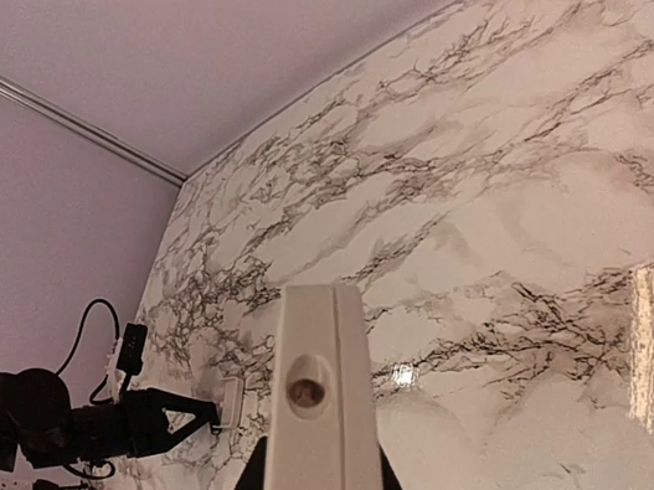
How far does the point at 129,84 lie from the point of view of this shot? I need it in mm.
Close to 726mm.
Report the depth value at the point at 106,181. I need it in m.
0.922m, roughly.
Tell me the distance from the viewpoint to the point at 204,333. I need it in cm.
Roughly 54.6cm from the viewpoint.
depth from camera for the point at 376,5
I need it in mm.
Somewhere near 479mm.
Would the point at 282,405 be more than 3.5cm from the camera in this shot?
yes
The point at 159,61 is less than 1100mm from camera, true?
yes
